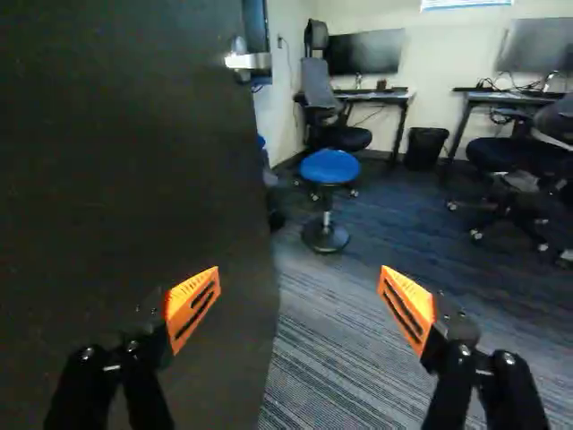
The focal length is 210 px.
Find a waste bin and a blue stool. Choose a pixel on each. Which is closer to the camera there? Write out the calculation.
Waste bin: pixel (425, 147), depth ~ 230.3 cm
Blue stool: pixel (329, 167), depth ~ 111.7 cm
Comparison: 111.7 < 230.3
Answer: blue stool
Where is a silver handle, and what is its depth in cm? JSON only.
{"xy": [249, 62], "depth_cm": 43.3}
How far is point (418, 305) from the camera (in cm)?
13.0
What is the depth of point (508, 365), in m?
0.094
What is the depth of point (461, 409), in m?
0.076
